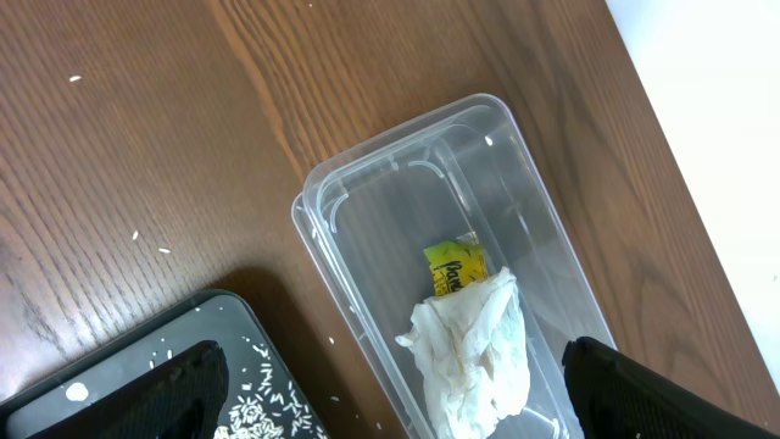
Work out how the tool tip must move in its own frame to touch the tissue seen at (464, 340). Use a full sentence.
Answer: You'd move 5.6 centimeters to the right, 14.0 centimeters down and 15.7 centimeters forward.
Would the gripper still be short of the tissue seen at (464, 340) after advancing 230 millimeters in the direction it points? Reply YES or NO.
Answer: NO
